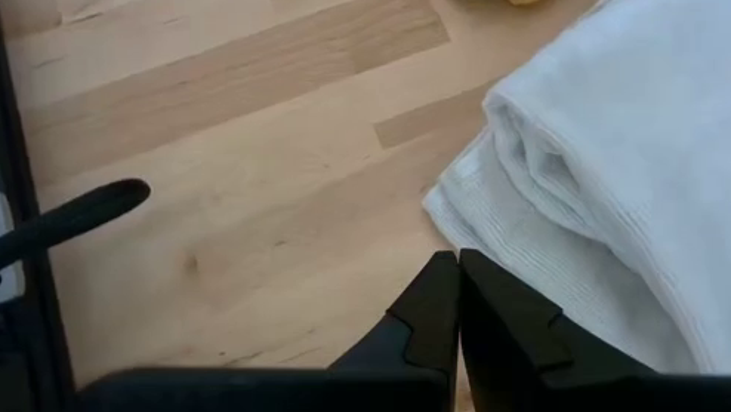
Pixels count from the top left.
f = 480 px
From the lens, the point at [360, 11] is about 26.0 cm away.
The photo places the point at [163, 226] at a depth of 23.4 cm.
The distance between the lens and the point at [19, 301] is 20.8 cm.
